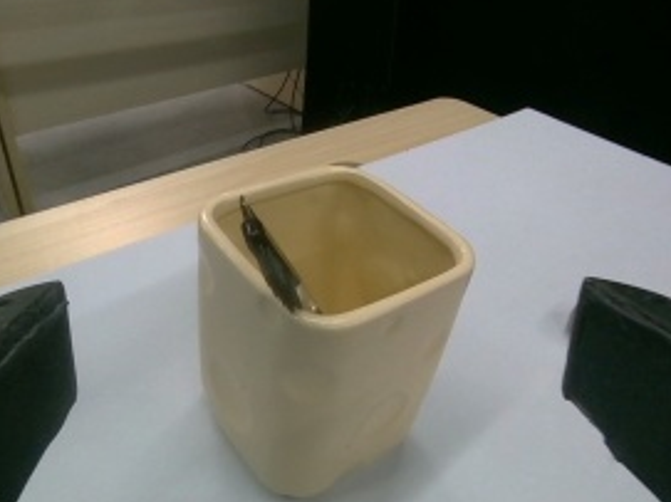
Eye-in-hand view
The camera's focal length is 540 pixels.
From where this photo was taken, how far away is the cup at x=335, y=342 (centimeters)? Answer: 16.0 cm
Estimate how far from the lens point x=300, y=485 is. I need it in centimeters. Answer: 21.0 cm
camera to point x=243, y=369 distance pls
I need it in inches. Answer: 7.5 in
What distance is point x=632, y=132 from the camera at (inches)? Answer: 39.1 in
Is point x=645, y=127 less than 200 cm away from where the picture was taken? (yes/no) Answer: yes
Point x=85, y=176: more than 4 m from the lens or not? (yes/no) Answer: no
